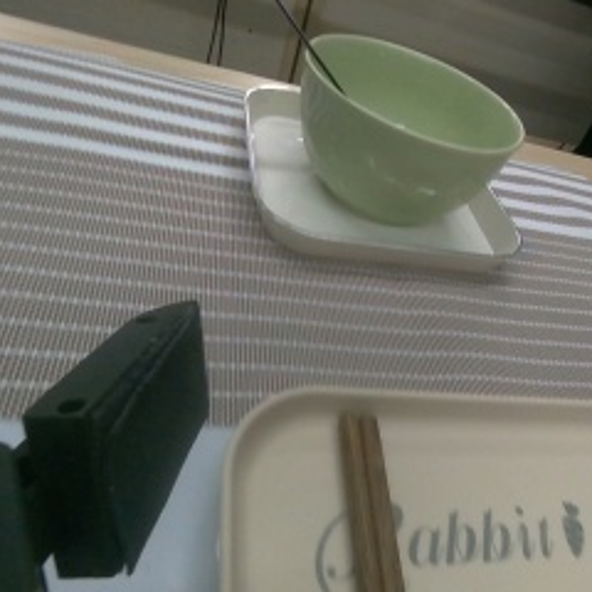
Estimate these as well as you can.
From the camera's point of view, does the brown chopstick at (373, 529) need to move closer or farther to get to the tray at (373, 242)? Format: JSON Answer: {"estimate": "farther"}
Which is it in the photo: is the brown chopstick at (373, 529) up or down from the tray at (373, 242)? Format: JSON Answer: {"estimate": "down"}
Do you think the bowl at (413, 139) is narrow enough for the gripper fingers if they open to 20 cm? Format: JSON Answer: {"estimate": true}
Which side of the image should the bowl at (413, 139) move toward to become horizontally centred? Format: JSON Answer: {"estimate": "left"}
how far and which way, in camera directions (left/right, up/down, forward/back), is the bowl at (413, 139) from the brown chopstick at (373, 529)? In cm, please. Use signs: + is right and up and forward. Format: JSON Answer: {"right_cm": 1.9, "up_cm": 14.0, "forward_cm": 6.7}
